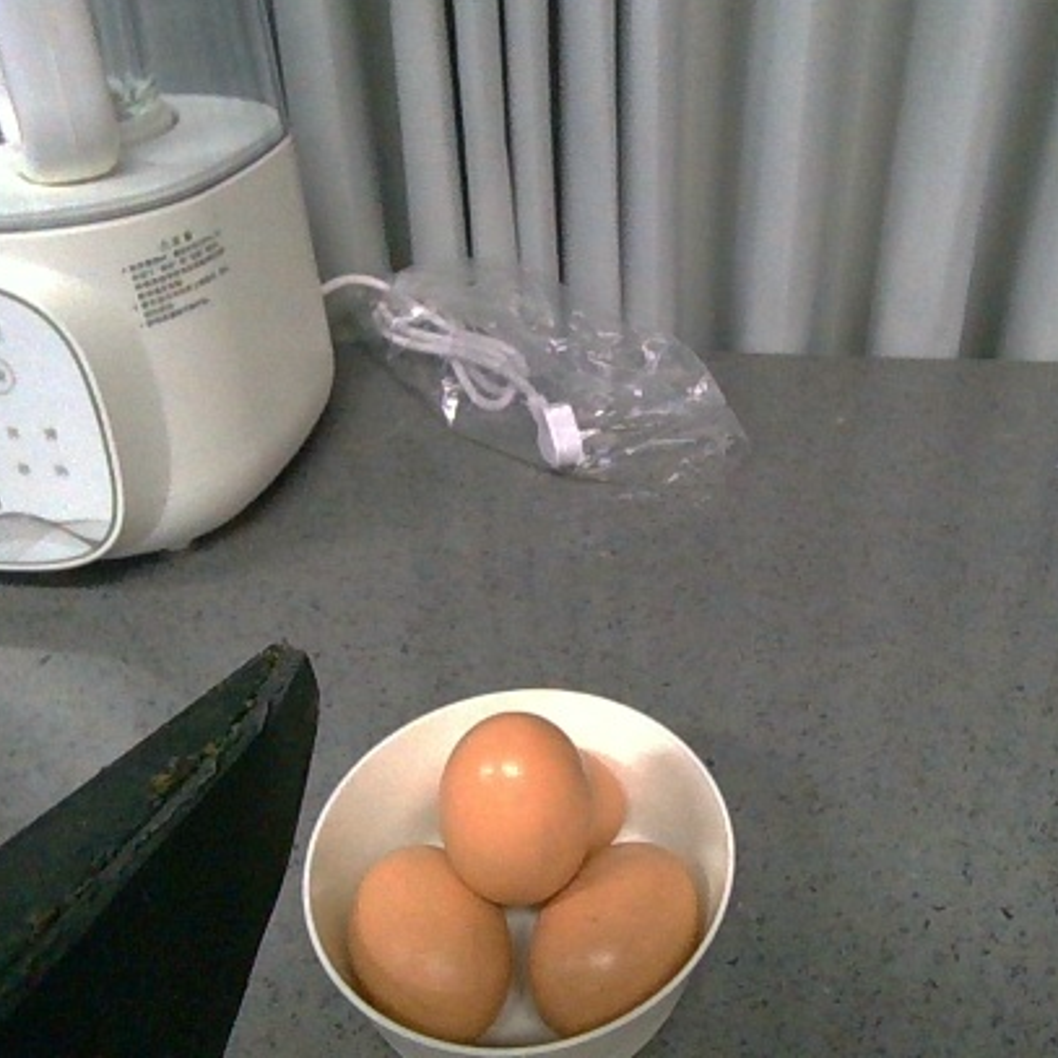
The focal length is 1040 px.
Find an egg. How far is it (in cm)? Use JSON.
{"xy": [432, 955], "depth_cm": 26.5}
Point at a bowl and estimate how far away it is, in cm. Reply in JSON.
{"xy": [380, 809], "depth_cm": 30.9}
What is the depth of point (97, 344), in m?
0.38
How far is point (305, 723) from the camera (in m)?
0.10
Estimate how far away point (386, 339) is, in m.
0.62
